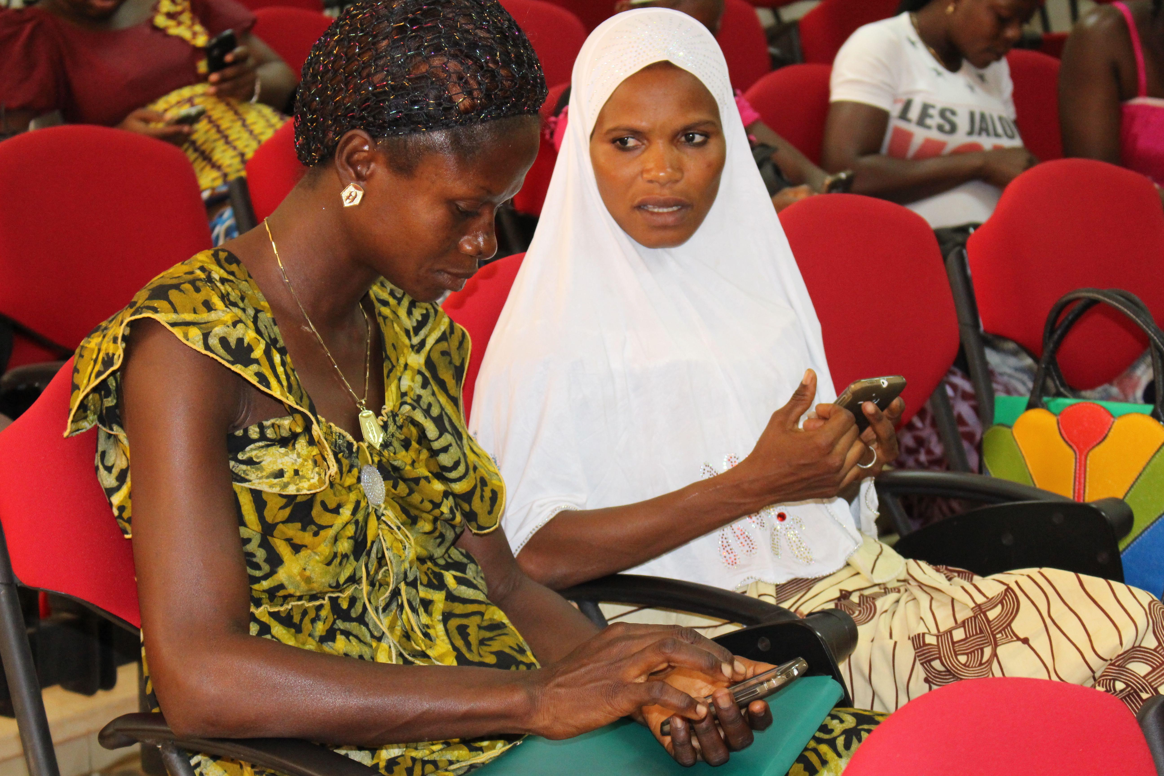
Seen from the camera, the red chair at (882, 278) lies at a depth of 2.00 metres.
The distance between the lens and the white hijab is 1.72 metres.
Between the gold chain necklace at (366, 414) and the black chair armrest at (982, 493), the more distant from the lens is the black chair armrest.
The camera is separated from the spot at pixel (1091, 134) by 2.69 metres.
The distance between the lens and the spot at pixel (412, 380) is 1.47 metres.
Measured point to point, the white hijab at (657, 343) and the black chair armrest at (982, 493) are 0.38 metres apart.
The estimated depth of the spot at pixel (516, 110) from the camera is 1.35 metres.
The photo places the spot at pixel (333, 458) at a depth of 1.35 metres.
